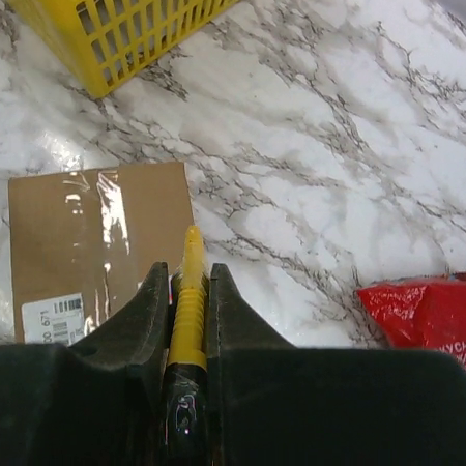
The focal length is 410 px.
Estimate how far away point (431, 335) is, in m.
0.34
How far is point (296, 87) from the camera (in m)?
0.47
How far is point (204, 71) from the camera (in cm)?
46.7
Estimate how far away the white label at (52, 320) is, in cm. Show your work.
True size ≈ 4.6 cm
Edge pixels: (22, 323), (83, 318)
Size in the image = √((83 − 22)² + (323 − 318)²) = 61 px
Distance from the camera = focal length × true size ÷ size in the image = 410 × 4.6 ÷ 61 = 30.9 cm
